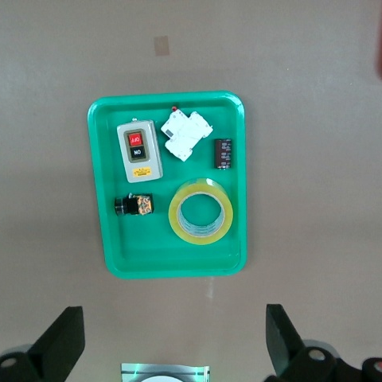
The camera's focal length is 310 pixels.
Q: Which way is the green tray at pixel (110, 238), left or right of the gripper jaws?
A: Left.
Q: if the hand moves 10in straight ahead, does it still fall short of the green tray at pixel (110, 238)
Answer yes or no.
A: Yes.
